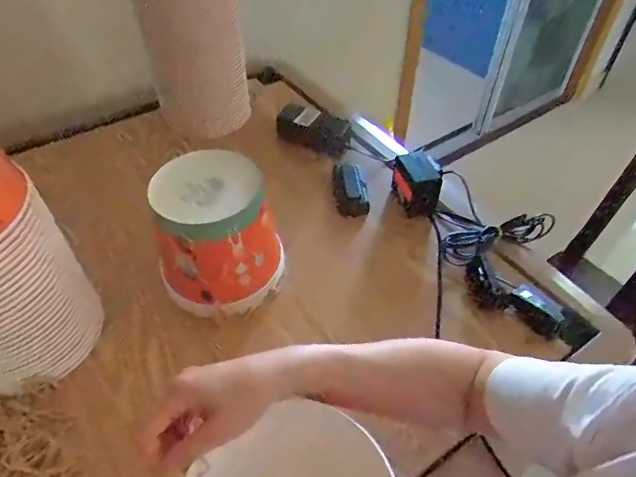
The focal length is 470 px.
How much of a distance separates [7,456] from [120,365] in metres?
0.14

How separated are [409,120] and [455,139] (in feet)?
0.57

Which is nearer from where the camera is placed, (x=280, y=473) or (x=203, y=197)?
(x=280, y=473)

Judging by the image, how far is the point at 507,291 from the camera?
604 mm

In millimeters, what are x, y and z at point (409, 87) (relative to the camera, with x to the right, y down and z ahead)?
(273, -450, 1389)

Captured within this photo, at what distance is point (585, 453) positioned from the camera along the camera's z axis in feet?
0.99

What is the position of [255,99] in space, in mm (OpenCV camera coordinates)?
(-120, -268, 898)

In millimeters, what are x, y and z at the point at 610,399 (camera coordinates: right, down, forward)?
(195, 107, 311)

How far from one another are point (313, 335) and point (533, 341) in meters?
0.28

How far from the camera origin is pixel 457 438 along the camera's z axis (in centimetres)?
47.5

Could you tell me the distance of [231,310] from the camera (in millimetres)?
594

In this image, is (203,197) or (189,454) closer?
(189,454)

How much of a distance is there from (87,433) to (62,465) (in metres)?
0.04

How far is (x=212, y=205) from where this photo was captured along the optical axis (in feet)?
1.75

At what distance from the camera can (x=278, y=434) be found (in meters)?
0.45

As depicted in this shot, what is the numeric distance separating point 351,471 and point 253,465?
0.312 feet

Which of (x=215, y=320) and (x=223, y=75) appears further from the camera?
(x=223, y=75)

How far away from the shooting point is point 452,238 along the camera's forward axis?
68.4 centimetres

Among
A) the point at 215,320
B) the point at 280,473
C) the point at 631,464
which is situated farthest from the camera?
the point at 215,320

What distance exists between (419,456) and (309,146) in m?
0.54

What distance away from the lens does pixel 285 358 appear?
14.82 inches

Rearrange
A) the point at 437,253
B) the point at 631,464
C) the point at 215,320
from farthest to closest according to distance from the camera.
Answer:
the point at 437,253 > the point at 215,320 > the point at 631,464

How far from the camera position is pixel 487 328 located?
61.8 cm
